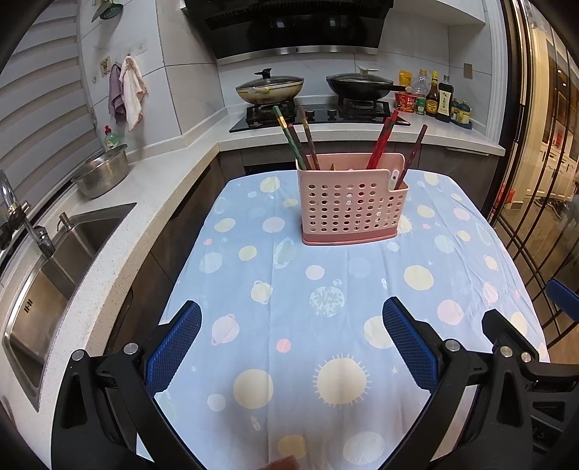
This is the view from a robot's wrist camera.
- the depth at the spot at pixel <197, 104> (cm)? Number only.
= 82.4
- Seen from the camera, which is farther off, the spot at pixel <404, 247> or the spot at pixel <261, 328>?
= spot at pixel <404, 247>
- Can you measure the spot at pixel <302, 300> to the spot at pixel <404, 247> (cm)? Number only.
= 21.3
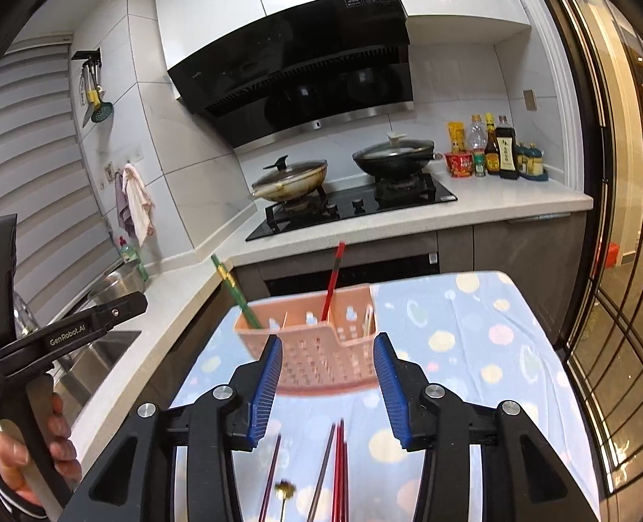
- the depth at the spot at pixel <459, 408> (cm)? Number only.
= 6.2
- Seen from the camera, which is farther off, the spot at pixel <207, 76> or the spot at pixel <302, 361>?
= spot at pixel <207, 76>
- Can you measure the spot at pixel <456, 372> to the spot at pixel <256, 275> (cm)? Number only.
= 72.2
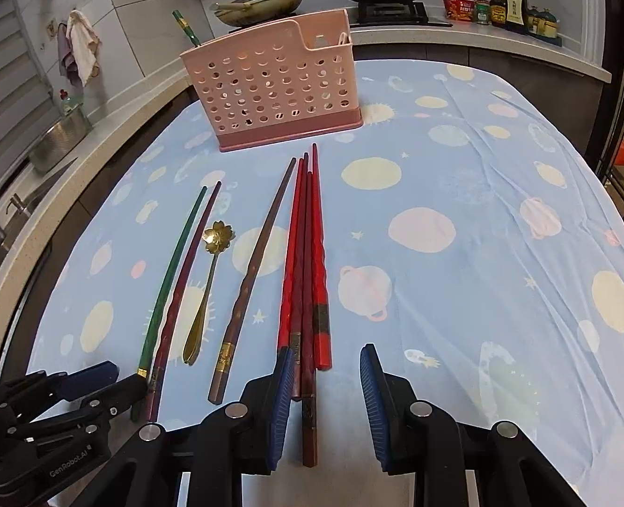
- the depth at the spot at pixel <210, 48> (cm)? Number only.
= 23.9
- Seen from the camera, which is farther off, the spot at pixel <173, 106> or the spot at pixel <438, 386>?
= spot at pixel <173, 106>
- Can you measure the spot at pixel <210, 48> to the spot at pixel <344, 82> (cm)? Number only.
= 15.2
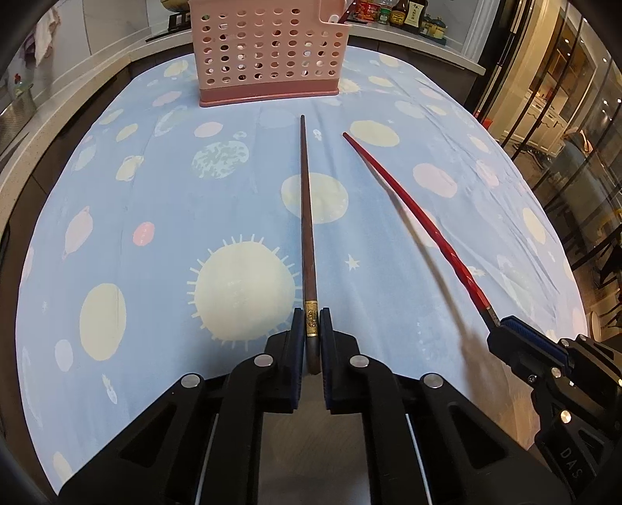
- the depth at the spot at pixel <256, 334> (cm)? Number only.
= 12.4
- Seen from the camera, which is farther off, the spot at pixel <374, 281> or the spot at pixel <200, 155>?
= spot at pixel <200, 155>
- Can you measure the spot at pixel <374, 281> to the spot at pixel <256, 334> (cm)? Number only.
= 7.8
